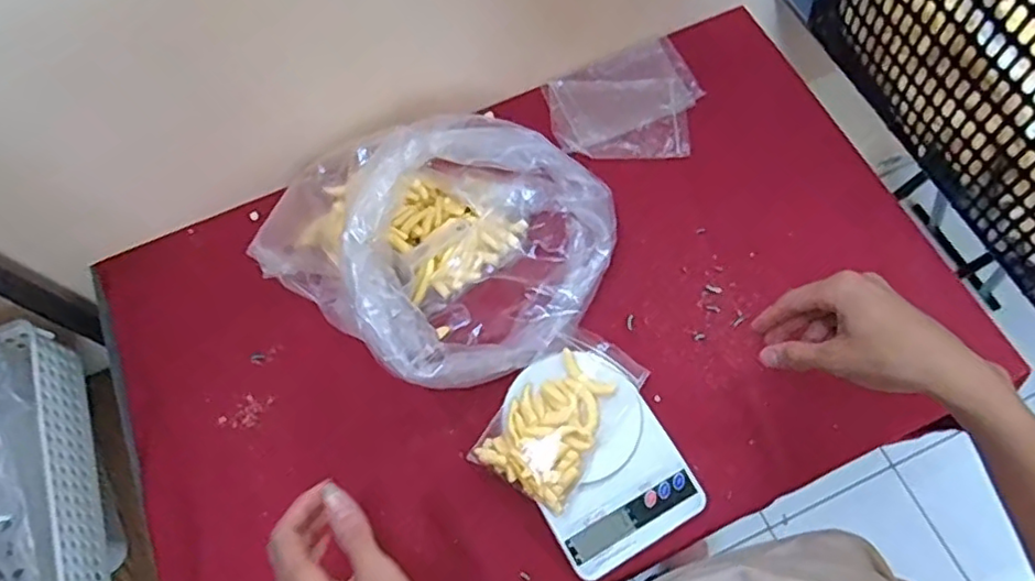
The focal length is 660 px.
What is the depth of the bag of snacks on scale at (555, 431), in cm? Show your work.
Edges: (609, 362), (521, 491)
Real size ≈ 13.6 cm
Size in pixels = √((609 − 521)² + (491 − 362)²) = 156 px
Distance = focal length × real size / size in pixels = 660 × 13.6 / 156 = 57.5 cm
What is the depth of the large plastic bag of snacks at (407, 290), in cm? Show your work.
Edges: (322, 157), (566, 343)
Real size ≈ 28.6 cm
Size in pixels = √((566 − 322)² + (343 − 157)²) = 307 px
Distance = focal length × real size / size in pixels = 660 × 28.6 / 307 = 61.5 cm
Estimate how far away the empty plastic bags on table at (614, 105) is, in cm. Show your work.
Edges: (544, 93), (704, 93)
Real size ≈ 17.9 cm
Size in pixels = 704 − 544 = 160 px
Distance = focal length × real size / size in pixels = 660 × 17.9 / 160 = 73.8 cm
